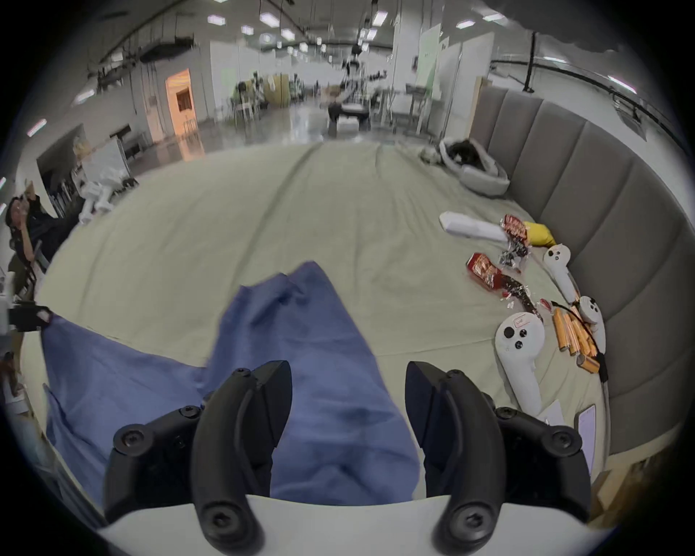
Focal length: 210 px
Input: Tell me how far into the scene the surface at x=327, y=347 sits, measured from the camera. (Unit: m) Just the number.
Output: 0.207
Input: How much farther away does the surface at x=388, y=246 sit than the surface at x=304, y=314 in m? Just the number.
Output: 0.076
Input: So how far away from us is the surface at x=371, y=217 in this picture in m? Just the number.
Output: 0.350
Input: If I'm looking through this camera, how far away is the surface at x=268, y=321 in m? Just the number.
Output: 0.220
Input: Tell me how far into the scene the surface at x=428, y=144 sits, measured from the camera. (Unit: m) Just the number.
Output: 2.475
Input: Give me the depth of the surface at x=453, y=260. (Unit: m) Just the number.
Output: 0.295
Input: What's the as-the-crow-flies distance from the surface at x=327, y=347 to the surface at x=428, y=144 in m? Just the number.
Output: 3.285
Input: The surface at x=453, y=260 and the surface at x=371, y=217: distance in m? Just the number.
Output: 0.156
